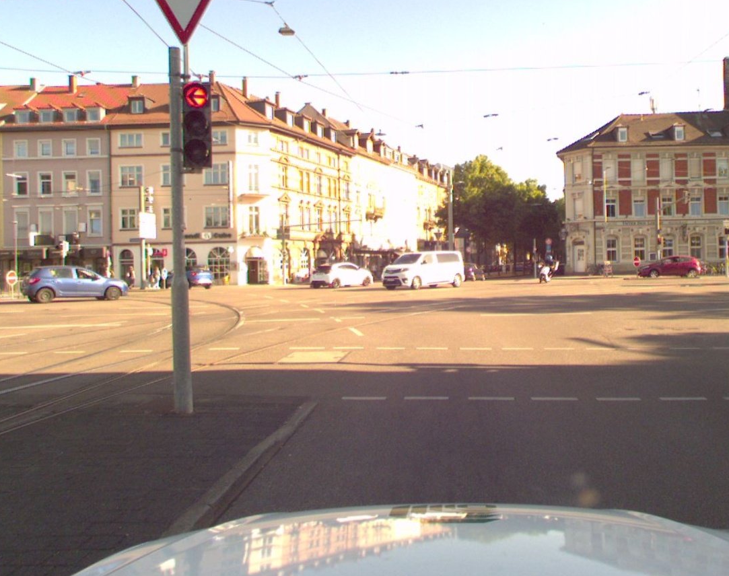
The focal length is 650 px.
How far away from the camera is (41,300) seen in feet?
91.4

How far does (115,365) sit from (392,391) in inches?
183

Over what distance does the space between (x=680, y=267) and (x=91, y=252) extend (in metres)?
48.3

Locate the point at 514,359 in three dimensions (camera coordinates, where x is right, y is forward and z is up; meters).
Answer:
(2.24, 9.44, -1.04)

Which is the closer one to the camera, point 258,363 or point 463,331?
point 258,363

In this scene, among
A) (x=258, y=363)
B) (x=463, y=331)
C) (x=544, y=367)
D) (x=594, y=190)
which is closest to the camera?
(x=544, y=367)

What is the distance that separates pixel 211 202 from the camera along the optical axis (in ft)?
196

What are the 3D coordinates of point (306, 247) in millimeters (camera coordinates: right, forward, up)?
(-5530, 67671, 4112)

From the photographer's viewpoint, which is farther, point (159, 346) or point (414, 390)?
point (159, 346)

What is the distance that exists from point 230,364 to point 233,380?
1318 millimetres

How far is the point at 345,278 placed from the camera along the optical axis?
38.0 meters

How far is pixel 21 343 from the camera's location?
13.4 meters

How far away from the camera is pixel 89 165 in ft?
200

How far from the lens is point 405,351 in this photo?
34.3 ft

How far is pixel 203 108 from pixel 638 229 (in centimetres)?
5484

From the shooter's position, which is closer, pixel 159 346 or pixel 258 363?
pixel 258 363

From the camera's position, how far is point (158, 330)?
15044mm

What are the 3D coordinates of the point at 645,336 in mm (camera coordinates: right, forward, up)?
(5284, 11714, -881)

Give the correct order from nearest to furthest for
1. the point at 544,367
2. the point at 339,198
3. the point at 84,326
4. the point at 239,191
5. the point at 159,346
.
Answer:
1. the point at 544,367
2. the point at 159,346
3. the point at 84,326
4. the point at 239,191
5. the point at 339,198

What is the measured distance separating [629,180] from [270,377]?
53609mm

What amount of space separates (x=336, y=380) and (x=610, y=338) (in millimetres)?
5900

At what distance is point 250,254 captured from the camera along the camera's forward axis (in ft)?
195

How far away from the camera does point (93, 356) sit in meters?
10.9
